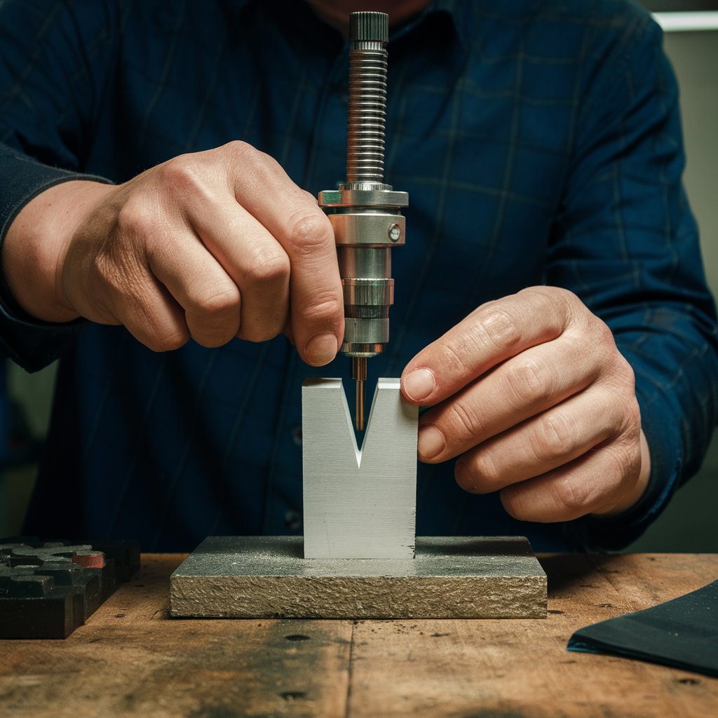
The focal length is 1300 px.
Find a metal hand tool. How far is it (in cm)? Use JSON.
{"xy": [364, 205], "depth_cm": 47.7}
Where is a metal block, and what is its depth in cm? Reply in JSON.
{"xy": [359, 582], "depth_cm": 47.0}
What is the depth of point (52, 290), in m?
0.520
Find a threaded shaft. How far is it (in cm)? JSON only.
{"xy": [367, 97], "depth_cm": 47.9}
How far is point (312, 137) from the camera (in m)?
0.667
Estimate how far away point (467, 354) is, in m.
0.485
